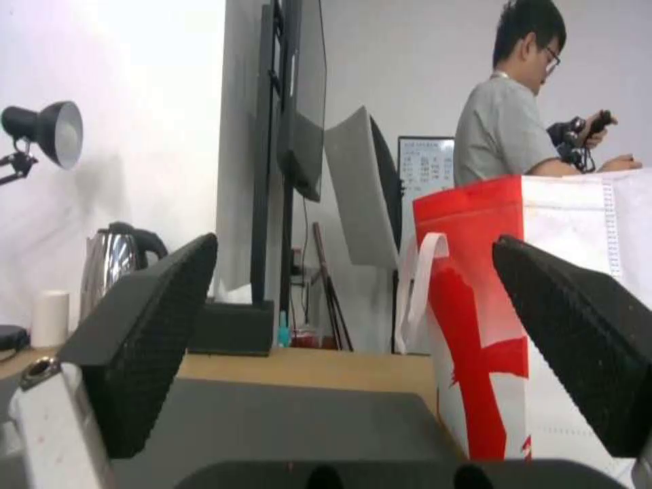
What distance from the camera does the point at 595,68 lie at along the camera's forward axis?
2790 mm

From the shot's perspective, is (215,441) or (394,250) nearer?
(215,441)

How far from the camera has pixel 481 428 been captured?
365 millimetres

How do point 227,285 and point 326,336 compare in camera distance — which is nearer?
point 227,285

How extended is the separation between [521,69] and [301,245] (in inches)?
81.33

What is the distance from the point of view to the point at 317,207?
10.031 ft

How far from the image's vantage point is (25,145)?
775mm

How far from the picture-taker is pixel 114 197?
94.5 centimetres

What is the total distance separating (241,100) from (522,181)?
3.062ft

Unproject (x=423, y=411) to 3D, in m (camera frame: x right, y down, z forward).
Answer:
(0.165, 0.224, 0.594)

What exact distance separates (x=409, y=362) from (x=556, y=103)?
2.83m

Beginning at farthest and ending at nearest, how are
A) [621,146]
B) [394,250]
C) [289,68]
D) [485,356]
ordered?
[621,146], [394,250], [289,68], [485,356]

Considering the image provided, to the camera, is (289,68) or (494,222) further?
(289,68)

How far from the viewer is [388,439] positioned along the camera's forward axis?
19.63 inches

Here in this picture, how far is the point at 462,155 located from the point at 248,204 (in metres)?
0.78

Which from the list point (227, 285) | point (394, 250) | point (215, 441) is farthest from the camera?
point (394, 250)

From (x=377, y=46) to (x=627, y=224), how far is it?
299.7 cm

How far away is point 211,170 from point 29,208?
1.784 feet

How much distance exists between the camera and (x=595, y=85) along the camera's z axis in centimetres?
278.8

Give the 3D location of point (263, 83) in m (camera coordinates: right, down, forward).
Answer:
(-0.213, -0.384, 1.056)

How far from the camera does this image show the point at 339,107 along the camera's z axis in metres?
3.05

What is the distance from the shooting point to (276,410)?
0.56m

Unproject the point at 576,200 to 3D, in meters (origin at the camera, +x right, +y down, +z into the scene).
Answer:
(0.260, -0.035, 0.352)
